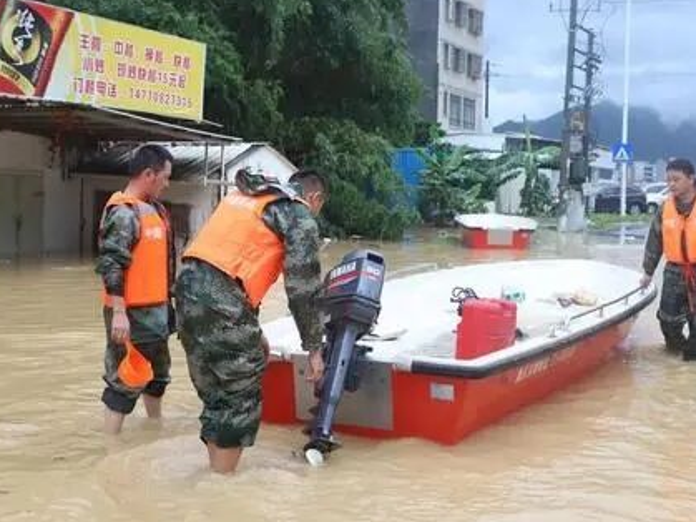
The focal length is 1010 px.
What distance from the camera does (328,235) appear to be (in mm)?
24345

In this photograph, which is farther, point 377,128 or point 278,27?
point 377,128

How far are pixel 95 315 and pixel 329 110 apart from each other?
53.8 ft

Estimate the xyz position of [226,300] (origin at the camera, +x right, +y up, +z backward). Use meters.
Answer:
(-0.55, -0.18, -4.63)

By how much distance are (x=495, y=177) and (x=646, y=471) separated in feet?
89.5

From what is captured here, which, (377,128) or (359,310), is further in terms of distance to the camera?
(377,128)

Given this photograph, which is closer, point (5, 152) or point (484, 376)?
point (484, 376)

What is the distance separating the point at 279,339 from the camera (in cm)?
646

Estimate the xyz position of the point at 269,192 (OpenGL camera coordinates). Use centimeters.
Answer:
(-36, 32, -464)

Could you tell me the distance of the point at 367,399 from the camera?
559cm

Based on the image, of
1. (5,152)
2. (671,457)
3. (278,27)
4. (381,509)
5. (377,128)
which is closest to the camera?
(381,509)

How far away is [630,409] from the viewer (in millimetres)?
6975

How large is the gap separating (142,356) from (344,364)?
1265 millimetres

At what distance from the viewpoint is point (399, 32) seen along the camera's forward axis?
2878cm

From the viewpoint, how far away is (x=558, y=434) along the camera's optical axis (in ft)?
20.3

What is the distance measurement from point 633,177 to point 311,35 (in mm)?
47272

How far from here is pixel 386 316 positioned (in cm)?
780

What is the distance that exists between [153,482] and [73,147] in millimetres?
15338

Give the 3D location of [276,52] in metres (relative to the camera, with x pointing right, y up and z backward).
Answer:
(-1.63, 4.76, -23.14)

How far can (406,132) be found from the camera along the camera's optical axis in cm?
2799

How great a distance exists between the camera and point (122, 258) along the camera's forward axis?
17.6 ft

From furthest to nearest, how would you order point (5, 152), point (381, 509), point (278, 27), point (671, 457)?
point (278, 27) > point (5, 152) > point (671, 457) > point (381, 509)

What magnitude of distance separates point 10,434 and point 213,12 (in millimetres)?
17798
